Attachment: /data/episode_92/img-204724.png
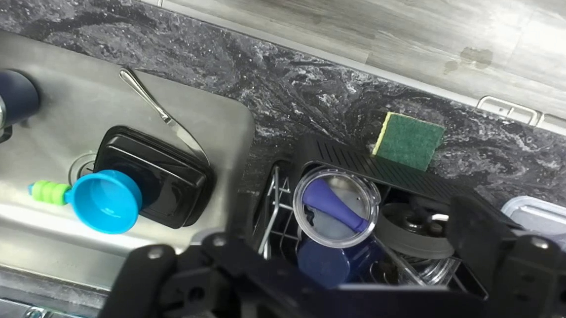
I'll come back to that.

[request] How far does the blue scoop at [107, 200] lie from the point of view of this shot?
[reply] It's about 646mm away.
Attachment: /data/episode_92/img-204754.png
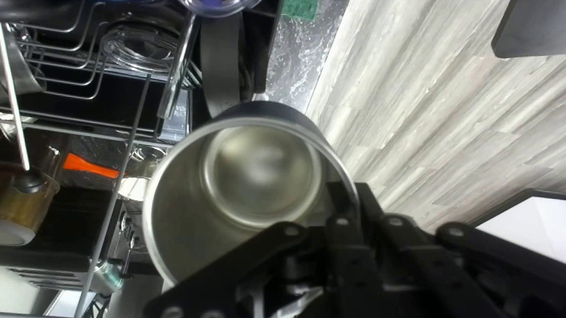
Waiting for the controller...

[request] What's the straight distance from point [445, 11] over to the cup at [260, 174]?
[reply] Somewhere around 1441mm.
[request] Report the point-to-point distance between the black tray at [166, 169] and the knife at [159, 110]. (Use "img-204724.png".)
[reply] ~105mm
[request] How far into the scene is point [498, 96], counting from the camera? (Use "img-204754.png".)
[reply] Depth: 1757mm.
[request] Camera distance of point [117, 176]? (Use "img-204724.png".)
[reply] The camera is 607mm from point [117, 176].
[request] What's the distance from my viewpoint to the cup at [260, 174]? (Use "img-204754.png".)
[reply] The depth is 218mm.
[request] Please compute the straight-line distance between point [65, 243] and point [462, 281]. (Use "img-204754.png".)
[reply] My estimate is 885mm.
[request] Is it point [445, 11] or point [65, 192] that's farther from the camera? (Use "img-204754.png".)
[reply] Point [445, 11] sits farther back.
